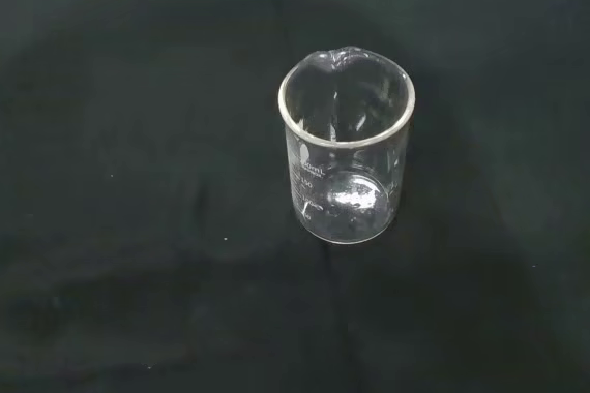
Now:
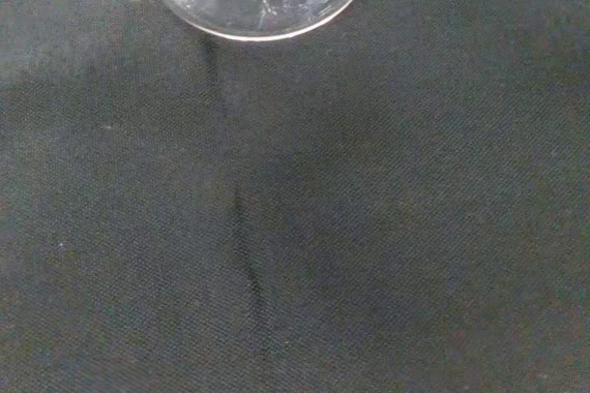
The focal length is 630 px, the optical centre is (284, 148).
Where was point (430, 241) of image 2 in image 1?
[428, 338]
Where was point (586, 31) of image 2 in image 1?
[497, 241]
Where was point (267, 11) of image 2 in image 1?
[351, 231]
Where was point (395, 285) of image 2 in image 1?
[413, 357]
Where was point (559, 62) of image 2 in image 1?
[484, 256]
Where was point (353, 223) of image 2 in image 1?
[394, 329]
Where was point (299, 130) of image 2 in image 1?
[367, 286]
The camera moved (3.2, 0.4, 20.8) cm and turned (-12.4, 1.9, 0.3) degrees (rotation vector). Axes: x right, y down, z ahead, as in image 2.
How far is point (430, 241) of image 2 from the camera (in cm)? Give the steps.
In image 1: (428, 338)
Lens distortion: small
With the camera's turn undone = (428, 338) rotated by (12.4, -1.9, -0.3) degrees = (401, 195)
Shift in y = 195 − 241 = -46 px
Pixels from centre = 195 − 148 = 47 px
Depth = (focal length × move down − pixels from centre × move ahead) / shift = (630 × 0.4 − 47 × 20.8) / (-46) = (252 − 977.6) / (-46) = -725.6 / (-46) = 15.8 cm
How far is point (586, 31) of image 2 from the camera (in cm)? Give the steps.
In image 1: (497, 241)
Lens distortion: small
With the camera's turn undone = (497, 241) rotated by (12.4, -1.9, -0.3) degrees = (472, 103)
Shift in x = 472 − 586 = -114 px
Pixels from centre = 472 − 284 = 188 px
Depth = (focal length × move right − pixels from centre × move ahead) / shift = (630 × 3.2 − 188 × 20.8) / (-114) = (2016 − 3910.4) / (-114) = -1894.4 / (-114) = 16.6 cm
